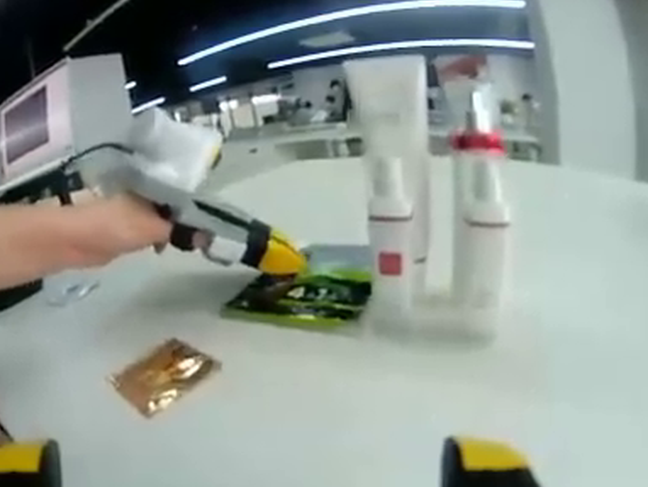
Q: Depth reading at the red-capped bottle @ <479, 219>, in m? Use a full sentence.
A: From where the picture was taken, the red-capped bottle @ <479, 219> is about 0.191 m away.
Q: Between the green sachet @ <309, 296> and the red-capped bottle @ <479, 219>, how far is it, in m? Use a full sentence.
A: The direct distance between the red-capped bottle @ <479, 219> and the green sachet @ <309, 296> works out to 0.158 m.
Q: Depth check: is the green sachet @ <309, 296> in front of the gold sachet @ <165, 375> from the camera's point of view? Answer yes or no.
A: No.
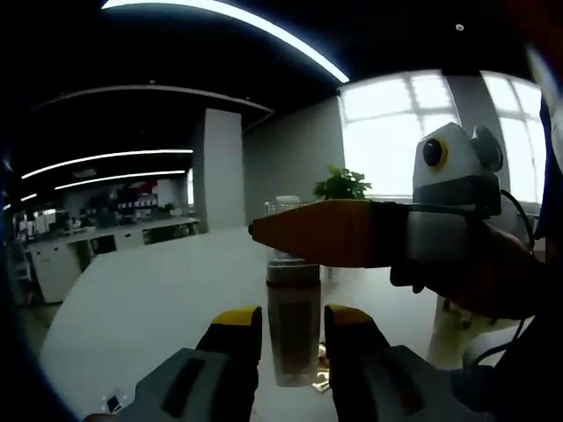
Q: Depth reading at the potted plant @ <341, 185>, in m? Use a full sentence.
A: From where the picture was taken, the potted plant @ <341, 185> is about 1.025 m away.
Q: Between the potted plant @ <341, 185> and the slim bottle @ <293, 330>, how far is it, in m? Use a full sentence.
A: The direct distance between the slim bottle @ <293, 330> and the potted plant @ <341, 185> works out to 1.021 m.
Q: Depth check: is the slim bottle @ <293, 330> in front of the spot at <193, 216> from the camera's point of view? Answer yes or no.
A: Yes.
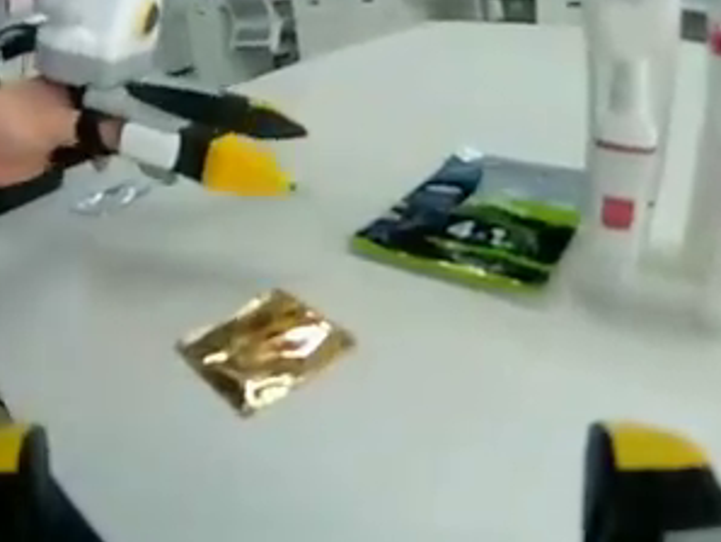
Q: Depth reading at the spot at <15, 318>, in m? Use a full sentence.
A: From where the picture was taken, the spot at <15, 318> is about 0.264 m away.
Q: Between the gold sachet @ <264, 347> and the tube @ <623, 85>, how far is it, in m? Use a full sentence.
A: The direct distance between the tube @ <623, 85> and the gold sachet @ <264, 347> works out to 0.195 m.
Q: Depth check: is the tube @ <623, 85> in front of the dark green sachet @ <480, 221> from the camera's point of view? Answer yes or no.
A: Yes.
